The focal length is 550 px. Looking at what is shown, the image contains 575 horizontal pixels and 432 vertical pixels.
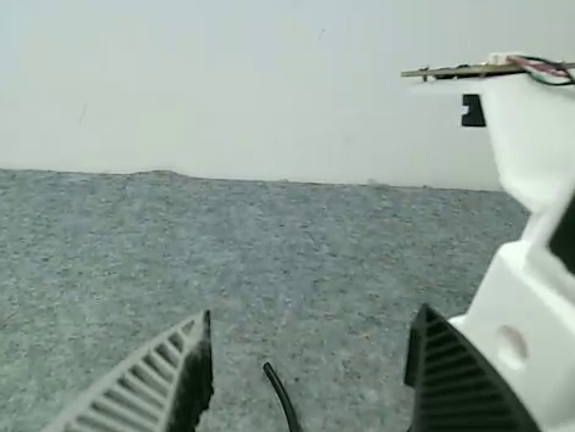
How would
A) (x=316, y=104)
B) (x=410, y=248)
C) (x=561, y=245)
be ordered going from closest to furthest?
(x=561, y=245) → (x=410, y=248) → (x=316, y=104)

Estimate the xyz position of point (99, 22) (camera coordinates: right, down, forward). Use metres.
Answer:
(-0.140, -0.144, 0.408)

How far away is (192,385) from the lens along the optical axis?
101 millimetres

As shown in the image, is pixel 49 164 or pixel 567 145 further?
pixel 49 164

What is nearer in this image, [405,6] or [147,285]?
[147,285]

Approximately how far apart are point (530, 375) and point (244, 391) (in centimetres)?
18.6

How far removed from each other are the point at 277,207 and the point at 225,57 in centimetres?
12.3

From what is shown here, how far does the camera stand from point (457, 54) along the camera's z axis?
42.7 centimetres

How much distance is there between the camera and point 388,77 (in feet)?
1.428

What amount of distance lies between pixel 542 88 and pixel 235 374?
0.207 meters

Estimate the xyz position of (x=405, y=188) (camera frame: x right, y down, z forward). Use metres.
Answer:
(0.101, -0.024, 0.476)

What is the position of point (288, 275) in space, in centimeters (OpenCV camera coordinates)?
(0.1, 4.0, 36.7)

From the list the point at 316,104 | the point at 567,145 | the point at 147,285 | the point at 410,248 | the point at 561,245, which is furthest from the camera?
the point at 316,104

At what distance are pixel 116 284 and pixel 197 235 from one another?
74 millimetres

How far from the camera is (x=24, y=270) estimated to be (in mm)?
356

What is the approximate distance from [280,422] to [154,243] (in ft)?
0.561

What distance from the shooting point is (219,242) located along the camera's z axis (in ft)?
1.293

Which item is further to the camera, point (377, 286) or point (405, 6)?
point (405, 6)

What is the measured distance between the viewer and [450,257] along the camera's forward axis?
39.5cm

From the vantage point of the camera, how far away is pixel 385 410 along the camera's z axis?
27.9 cm

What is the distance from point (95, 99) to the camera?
1.439 feet

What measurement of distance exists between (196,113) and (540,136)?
1.095 feet

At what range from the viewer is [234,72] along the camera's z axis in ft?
1.413
